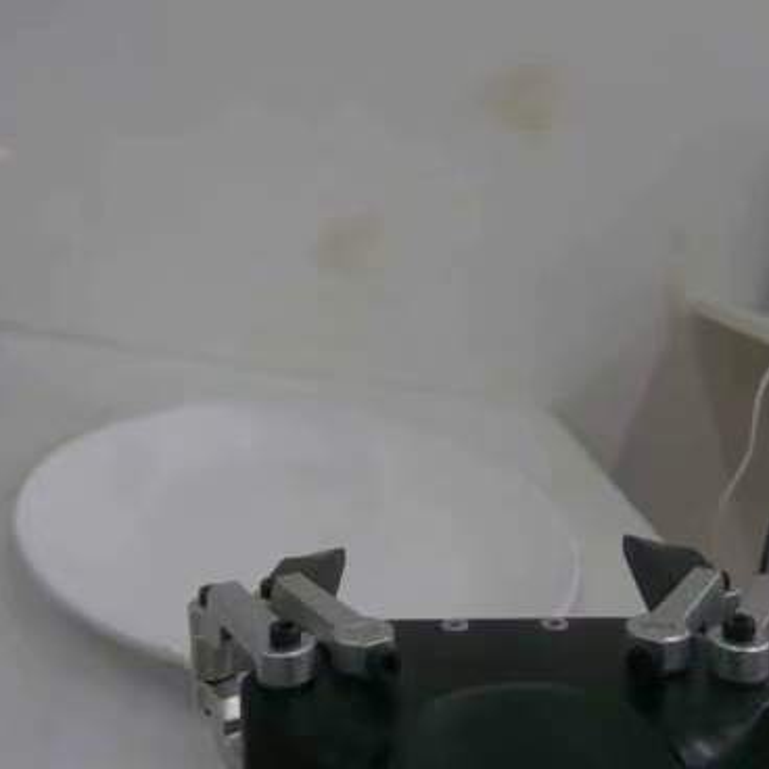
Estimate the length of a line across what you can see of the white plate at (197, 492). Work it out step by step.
Physical size ≈ 30.7 cm
Edges: (25, 556), (540, 488)
Size in pixels = √((540 − 25)² + (556 − 488)²) = 519 px
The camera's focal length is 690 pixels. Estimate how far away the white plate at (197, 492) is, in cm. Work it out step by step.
Depth = focal length × physical size ÷ size in pixels = 690 × 30.7 ÷ 519 = 40.8 cm
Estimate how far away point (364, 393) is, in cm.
72.4
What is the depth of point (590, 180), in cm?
74.2
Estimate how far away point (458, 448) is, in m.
0.536
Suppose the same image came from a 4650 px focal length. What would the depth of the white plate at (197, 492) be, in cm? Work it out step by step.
Depth = focal length × physical size ÷ size in pixels = 4650 × 30.7 ÷ 519 = 275.1 cm
